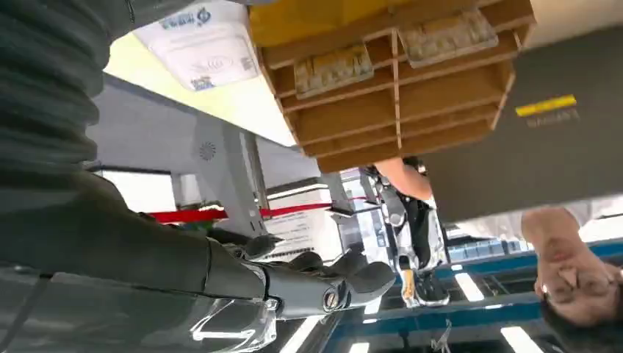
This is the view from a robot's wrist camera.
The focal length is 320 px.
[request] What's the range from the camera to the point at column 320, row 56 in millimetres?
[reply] 242
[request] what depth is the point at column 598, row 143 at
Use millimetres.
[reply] 407
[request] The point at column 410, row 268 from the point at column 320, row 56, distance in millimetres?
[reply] 2056
